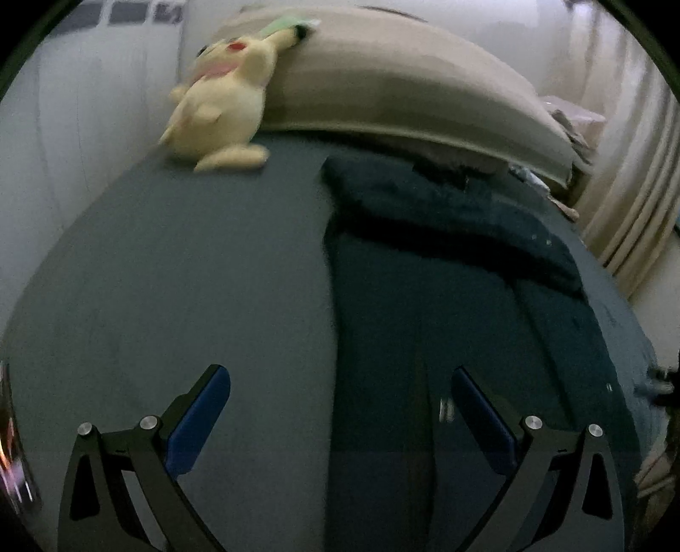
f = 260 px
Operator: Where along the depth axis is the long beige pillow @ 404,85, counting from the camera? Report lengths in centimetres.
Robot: 46.7
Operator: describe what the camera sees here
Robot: Two gripper fingers with blue pads reach over a grey bed holding a dark garment, with a yellow plush toy and a large pillow at the far end.
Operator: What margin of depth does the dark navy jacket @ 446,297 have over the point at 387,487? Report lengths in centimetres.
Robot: 12.0
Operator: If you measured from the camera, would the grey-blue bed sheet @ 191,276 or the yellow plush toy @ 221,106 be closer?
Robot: grey-blue bed sheet
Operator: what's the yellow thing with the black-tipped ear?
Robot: It's a plush toy that looks like Pikachu.
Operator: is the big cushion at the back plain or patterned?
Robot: It has broad, soft stripes in beige and darker tones.
